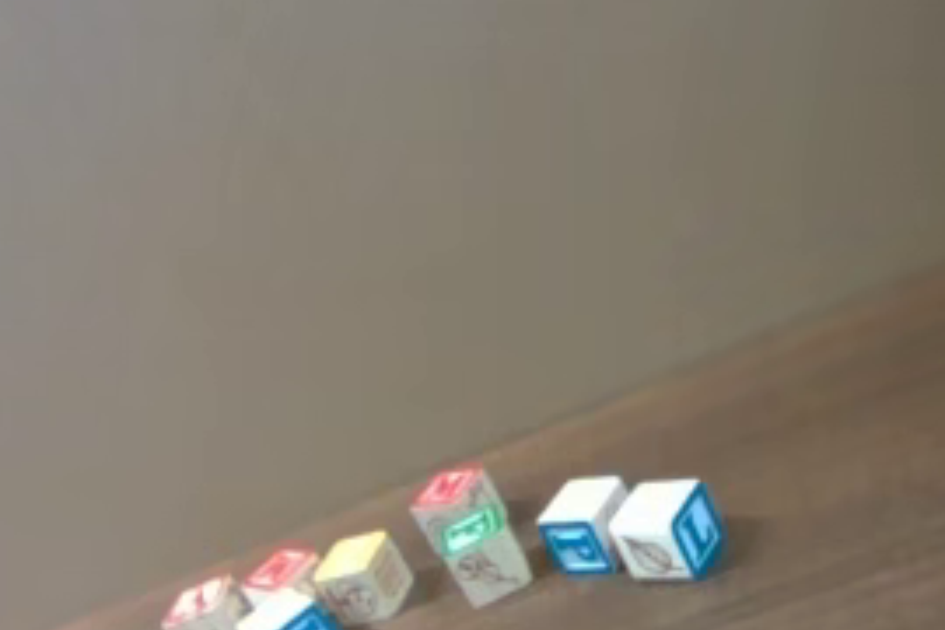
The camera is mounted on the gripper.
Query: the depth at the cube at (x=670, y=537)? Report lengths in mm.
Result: 441mm
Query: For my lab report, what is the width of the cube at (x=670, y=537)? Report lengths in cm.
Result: 4.5cm
